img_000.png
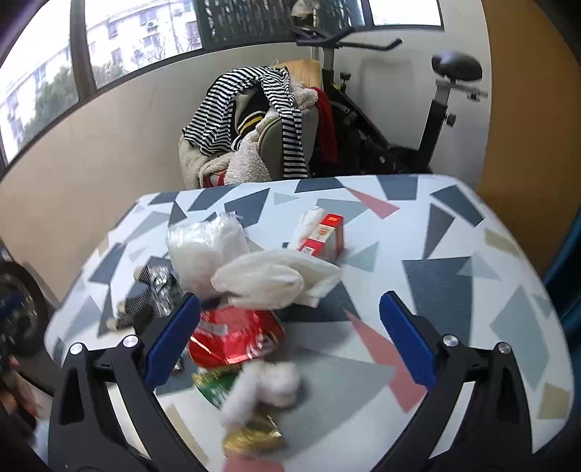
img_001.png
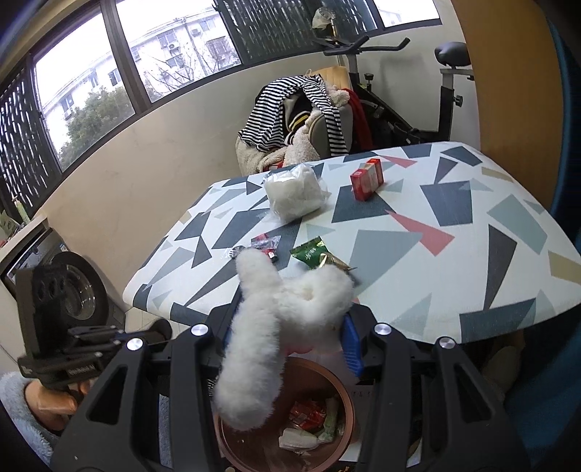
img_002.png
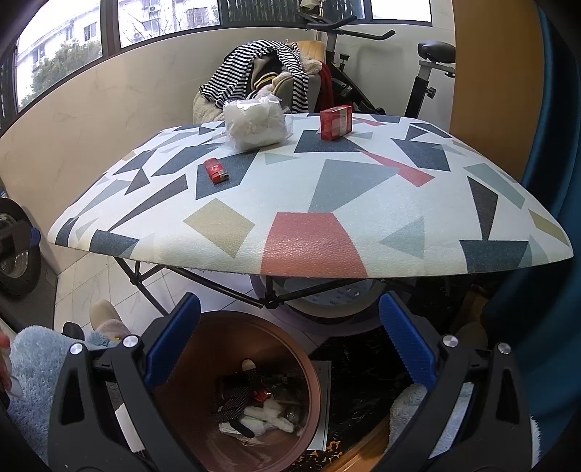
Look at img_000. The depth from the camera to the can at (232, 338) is 19.1 cm.
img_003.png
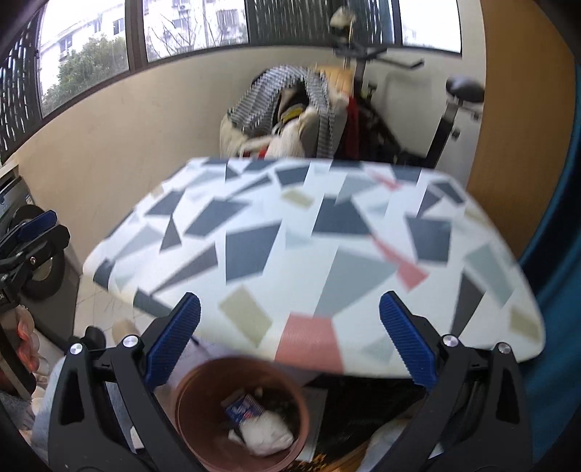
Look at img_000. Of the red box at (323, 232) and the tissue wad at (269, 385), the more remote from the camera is the red box.
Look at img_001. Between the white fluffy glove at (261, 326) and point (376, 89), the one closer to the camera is the white fluffy glove at (261, 326).
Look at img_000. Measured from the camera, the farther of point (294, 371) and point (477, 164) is point (477, 164).
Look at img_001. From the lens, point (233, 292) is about 34.7 cm away.
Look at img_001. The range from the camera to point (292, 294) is 10.3 cm.
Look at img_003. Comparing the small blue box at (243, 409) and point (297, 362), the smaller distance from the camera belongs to point (297, 362).
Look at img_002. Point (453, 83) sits 71.6 cm from the camera.
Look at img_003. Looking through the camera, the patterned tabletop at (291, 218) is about 43.2 cm away.
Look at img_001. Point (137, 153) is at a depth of 97.4 cm.
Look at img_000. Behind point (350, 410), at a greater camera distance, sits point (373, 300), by 9.2 cm.
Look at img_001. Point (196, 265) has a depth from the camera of 45.0 cm.
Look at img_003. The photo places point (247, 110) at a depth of 97.3 cm.
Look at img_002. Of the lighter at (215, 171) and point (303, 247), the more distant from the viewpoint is the lighter at (215, 171).
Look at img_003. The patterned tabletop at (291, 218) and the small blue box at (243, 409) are 46.0 cm apart.
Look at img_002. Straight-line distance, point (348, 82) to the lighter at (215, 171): 110.3 cm.
